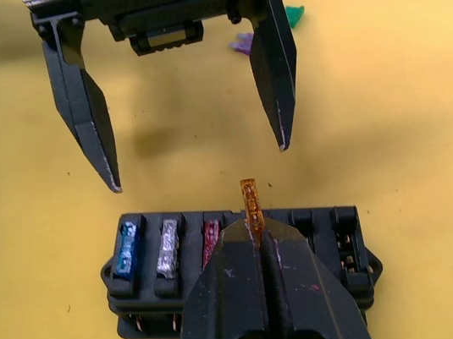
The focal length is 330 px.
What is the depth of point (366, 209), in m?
0.150
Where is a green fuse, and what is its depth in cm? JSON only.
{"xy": [294, 13], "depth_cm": 21.6}
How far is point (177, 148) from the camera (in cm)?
17.2
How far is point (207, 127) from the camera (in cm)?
17.8
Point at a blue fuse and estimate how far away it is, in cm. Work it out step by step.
Pixel: (126, 264)
Edges: (124, 278), (132, 222)
Size in pixels = sqrt((132 - 124)^2 + (278 - 222)^2) = 57 px
True size ≈ 2.1 cm
Depth = focal length * true size / size in pixels = 330 * 2.1 / 57 = 12.2 cm
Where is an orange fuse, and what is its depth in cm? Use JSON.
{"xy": [254, 215], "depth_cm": 9.8}
